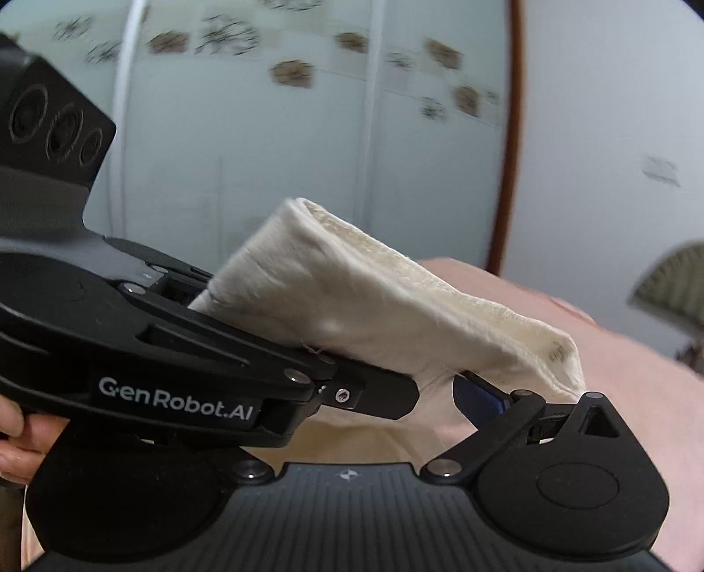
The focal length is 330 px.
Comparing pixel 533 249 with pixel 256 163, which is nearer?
pixel 256 163

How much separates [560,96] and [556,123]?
0.15 m

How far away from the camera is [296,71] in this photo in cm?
77.8

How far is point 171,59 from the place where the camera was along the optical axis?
580 millimetres

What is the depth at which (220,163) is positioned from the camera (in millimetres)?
774

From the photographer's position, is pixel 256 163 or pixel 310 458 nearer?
pixel 310 458

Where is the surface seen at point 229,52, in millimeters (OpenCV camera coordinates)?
(-339, -673, 655)

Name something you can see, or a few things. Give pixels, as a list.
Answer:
- pants [352,299]

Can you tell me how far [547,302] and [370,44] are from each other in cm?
96.5

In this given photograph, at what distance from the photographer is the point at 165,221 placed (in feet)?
2.45

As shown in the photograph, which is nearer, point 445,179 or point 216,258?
point 216,258

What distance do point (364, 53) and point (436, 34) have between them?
410 mm

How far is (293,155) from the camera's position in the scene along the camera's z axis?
87.9cm

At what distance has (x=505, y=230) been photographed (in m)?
1.52

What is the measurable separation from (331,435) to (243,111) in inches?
33.27

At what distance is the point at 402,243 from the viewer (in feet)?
4.05

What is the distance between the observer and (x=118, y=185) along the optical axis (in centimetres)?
63.8

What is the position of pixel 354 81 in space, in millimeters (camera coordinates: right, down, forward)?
(1, -703, 890)
